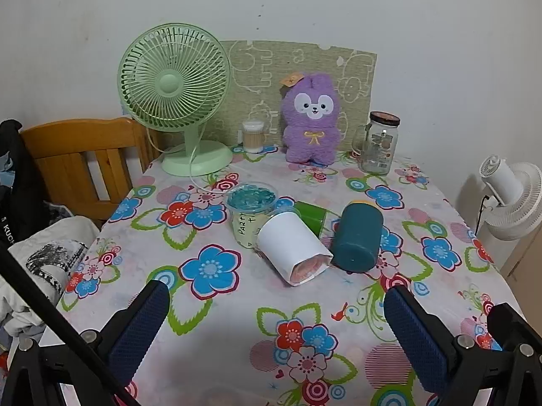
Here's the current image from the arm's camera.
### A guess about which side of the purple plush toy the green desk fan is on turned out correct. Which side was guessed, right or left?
left

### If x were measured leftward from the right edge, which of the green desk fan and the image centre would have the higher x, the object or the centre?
the object

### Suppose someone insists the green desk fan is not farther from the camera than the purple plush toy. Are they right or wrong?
right

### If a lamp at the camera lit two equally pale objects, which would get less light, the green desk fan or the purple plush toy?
the purple plush toy

